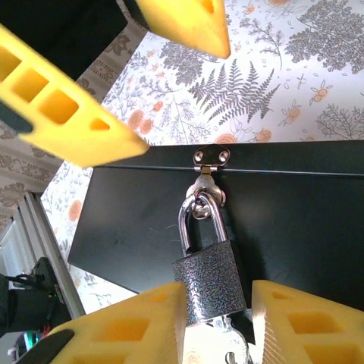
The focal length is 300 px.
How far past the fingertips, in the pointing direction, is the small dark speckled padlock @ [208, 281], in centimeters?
2.4 cm.
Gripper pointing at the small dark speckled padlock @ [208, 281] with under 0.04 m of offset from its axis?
Yes.
